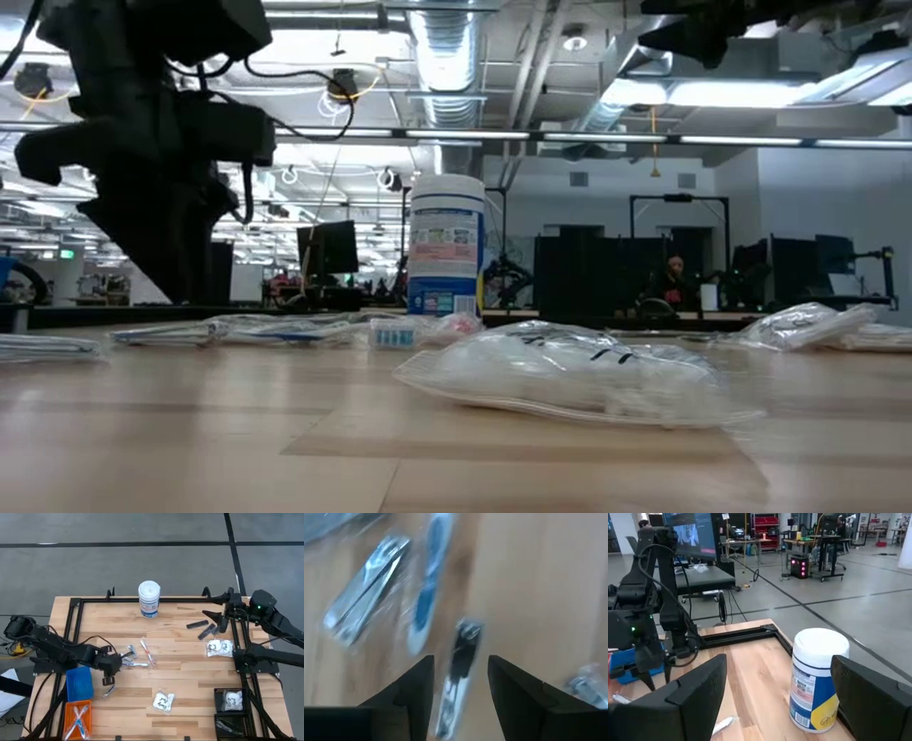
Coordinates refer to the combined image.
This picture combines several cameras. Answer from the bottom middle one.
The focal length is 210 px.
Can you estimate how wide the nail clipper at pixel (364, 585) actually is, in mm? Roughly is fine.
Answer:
25 mm
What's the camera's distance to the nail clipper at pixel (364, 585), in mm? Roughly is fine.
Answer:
140 mm
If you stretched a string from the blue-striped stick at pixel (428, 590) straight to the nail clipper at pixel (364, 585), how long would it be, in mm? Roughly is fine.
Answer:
43 mm
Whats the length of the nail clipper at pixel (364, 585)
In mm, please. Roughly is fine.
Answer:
82 mm
